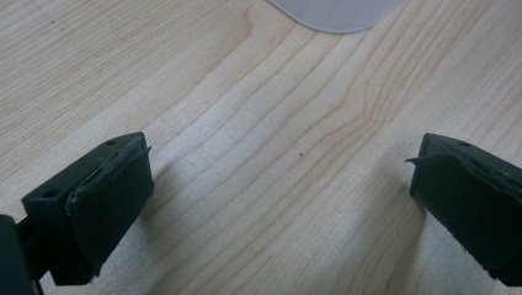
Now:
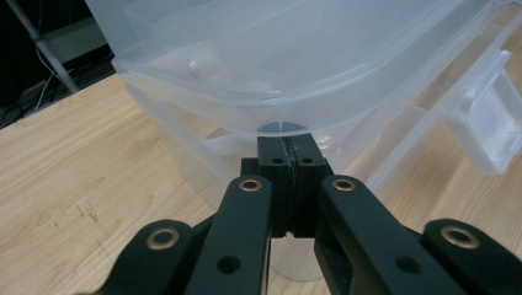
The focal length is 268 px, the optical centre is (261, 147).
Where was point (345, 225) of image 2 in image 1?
on the gripper
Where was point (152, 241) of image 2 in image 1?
on the gripper
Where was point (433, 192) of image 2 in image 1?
out of view
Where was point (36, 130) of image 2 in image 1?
out of view
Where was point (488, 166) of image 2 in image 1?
out of view
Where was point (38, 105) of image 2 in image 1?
out of view
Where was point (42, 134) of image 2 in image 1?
out of view
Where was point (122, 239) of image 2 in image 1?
out of view
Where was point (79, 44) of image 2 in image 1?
out of view
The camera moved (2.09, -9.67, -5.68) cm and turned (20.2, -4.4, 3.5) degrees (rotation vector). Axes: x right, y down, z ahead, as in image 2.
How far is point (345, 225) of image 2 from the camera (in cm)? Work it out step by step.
Match in image 1: it moves with the camera, so can't triangulate
Depth ~ 6.2 cm
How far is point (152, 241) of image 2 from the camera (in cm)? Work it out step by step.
Match in image 1: it moves with the camera, so can't triangulate
Depth ~ 5.9 cm
